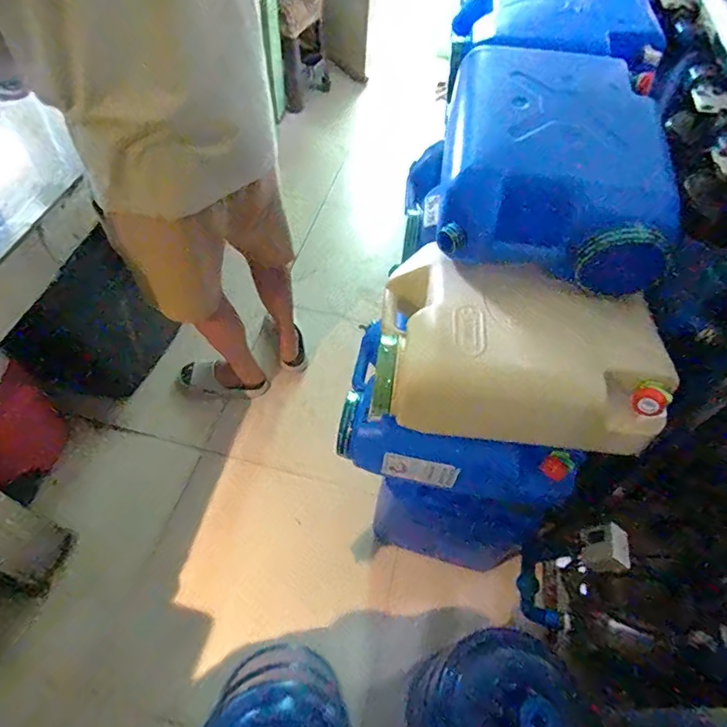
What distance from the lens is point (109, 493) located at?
132.0cm

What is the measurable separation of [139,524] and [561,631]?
3.491 ft

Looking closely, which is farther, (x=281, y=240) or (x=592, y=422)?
(x=281, y=240)

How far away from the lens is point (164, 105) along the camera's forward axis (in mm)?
736

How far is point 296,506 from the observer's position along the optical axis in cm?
139.4

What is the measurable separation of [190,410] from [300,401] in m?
0.33

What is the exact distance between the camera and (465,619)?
113.0cm

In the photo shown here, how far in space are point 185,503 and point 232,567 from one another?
8.95 inches

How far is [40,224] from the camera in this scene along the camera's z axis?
946mm

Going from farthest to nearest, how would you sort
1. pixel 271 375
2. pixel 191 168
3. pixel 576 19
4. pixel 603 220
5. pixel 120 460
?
pixel 271 375
pixel 120 460
pixel 576 19
pixel 191 168
pixel 603 220

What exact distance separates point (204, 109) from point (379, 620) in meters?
1.16

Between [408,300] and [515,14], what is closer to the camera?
[408,300]

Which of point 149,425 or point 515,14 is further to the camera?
point 149,425

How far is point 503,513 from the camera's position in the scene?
96.3 cm

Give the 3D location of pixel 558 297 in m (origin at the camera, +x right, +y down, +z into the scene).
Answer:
(0.289, -0.098, 0.710)

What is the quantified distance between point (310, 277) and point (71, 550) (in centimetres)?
113.5

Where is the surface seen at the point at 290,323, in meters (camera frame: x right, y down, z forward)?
(-0.231, -0.125, 1.510)

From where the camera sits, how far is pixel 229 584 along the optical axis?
4.373 ft

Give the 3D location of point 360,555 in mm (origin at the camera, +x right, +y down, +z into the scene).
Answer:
(-9, 511, 1275)

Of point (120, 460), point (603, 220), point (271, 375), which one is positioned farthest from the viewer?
point (271, 375)

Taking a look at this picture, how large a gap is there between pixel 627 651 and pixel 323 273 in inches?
57.61

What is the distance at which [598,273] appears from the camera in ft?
2.30

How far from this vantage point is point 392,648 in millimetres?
1139
